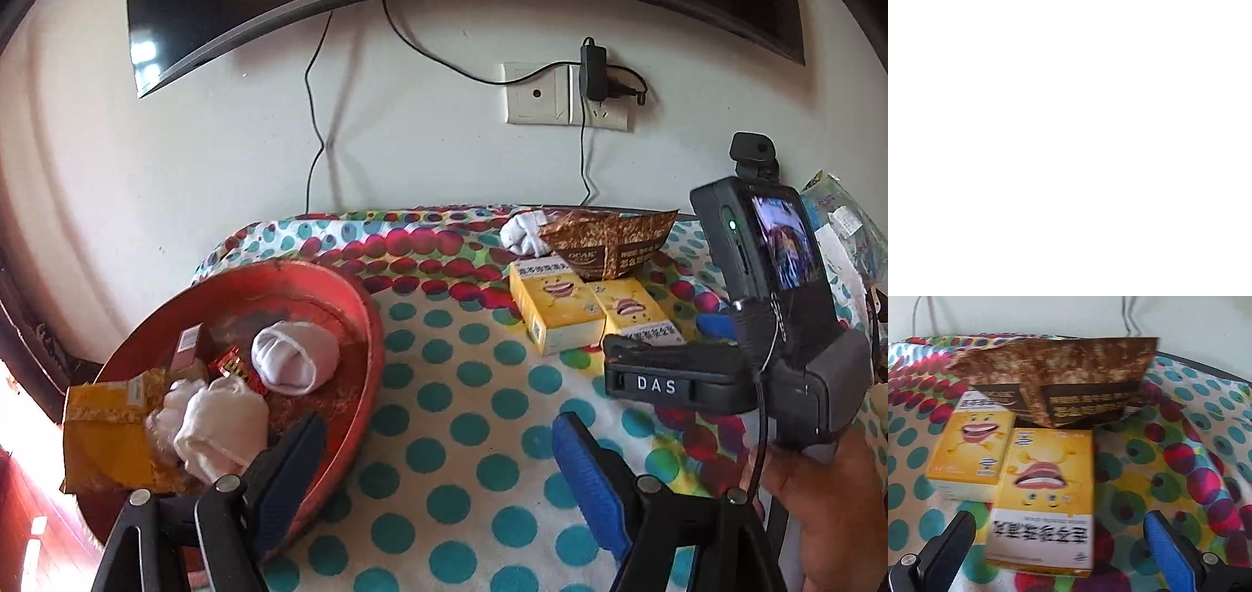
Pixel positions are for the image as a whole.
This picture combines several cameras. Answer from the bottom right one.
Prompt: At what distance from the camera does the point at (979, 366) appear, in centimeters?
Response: 10.6 centimeters.

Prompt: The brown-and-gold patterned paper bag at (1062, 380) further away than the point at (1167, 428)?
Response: No.

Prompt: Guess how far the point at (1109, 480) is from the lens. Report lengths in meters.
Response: 0.150 meters.

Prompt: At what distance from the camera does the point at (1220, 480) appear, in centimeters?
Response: 13.5 centimeters.

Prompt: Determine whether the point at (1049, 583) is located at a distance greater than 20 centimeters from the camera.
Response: No.

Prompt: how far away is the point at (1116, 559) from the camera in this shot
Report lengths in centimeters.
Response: 11.4 centimeters.

